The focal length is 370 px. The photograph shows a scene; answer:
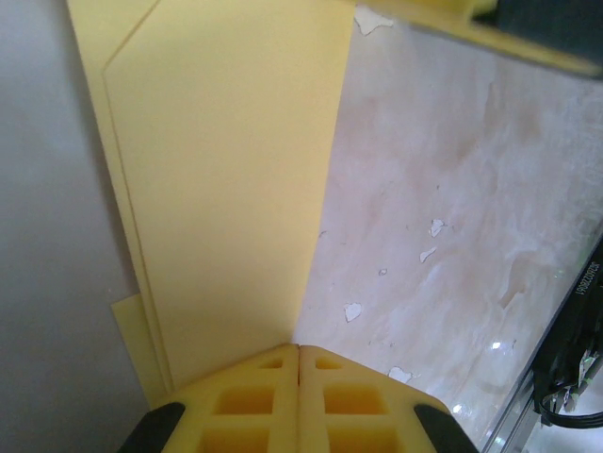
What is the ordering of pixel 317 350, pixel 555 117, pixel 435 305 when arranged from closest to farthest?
pixel 317 350
pixel 435 305
pixel 555 117

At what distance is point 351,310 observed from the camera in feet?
0.355

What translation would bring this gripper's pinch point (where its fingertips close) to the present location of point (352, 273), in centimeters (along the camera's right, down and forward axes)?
(1.6, -2.2, 1.2)

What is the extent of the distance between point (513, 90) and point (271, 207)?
134mm

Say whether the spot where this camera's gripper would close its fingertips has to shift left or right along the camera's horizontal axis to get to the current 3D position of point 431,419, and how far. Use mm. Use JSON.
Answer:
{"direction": "right", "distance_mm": 21}

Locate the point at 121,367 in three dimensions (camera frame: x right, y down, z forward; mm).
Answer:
(-32, 25, 67)

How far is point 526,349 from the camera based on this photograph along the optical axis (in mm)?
230

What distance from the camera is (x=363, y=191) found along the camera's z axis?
0.103 metres

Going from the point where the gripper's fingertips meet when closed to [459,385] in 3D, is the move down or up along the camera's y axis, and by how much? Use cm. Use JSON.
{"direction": "down", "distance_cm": 3.8}

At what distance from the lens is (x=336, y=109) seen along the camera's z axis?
0.289 ft

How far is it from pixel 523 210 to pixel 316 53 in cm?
15.6

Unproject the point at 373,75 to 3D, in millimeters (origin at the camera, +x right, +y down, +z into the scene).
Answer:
(21, -41, 97)

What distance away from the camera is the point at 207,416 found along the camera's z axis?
6.1 cm

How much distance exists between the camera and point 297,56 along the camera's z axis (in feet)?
0.252

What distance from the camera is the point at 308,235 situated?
90 millimetres

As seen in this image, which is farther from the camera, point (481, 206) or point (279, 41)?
point (481, 206)

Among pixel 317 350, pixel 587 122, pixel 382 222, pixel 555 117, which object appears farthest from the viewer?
pixel 587 122

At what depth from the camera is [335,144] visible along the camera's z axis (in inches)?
3.65

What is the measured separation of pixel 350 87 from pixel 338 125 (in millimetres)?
10

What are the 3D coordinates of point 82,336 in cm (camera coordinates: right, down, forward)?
(-3.6, 1.8, 6.2)

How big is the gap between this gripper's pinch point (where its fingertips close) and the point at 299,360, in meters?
0.013

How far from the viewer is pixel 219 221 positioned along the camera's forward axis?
7.2 cm

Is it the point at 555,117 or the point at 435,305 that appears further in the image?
the point at 555,117

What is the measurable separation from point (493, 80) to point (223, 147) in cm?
12.3

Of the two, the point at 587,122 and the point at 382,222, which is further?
the point at 587,122

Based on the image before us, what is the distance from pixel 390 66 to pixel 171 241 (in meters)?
0.076
